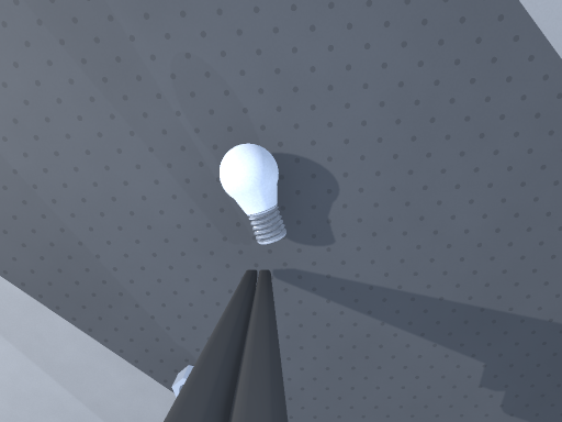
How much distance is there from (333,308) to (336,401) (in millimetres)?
64

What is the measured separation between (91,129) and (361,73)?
120mm

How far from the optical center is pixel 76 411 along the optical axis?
0.150m

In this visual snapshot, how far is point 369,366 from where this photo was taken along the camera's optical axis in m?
0.136

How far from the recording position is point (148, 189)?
113mm

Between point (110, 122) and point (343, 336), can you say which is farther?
point (343, 336)

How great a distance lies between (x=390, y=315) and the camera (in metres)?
0.128

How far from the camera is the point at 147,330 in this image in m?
0.133

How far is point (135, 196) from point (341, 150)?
0.324ft

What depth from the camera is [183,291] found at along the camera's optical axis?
0.126m

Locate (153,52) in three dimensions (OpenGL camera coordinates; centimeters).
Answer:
(-5.3, 6.5, -9.9)

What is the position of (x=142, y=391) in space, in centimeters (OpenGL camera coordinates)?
(-8.4, -10.9, -14.5)

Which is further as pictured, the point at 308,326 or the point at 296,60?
the point at 308,326

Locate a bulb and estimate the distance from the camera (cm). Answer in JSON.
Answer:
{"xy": [254, 188], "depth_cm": 8.9}

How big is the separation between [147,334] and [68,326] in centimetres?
4.5

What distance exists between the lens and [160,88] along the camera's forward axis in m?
0.102

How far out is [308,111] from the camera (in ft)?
0.338
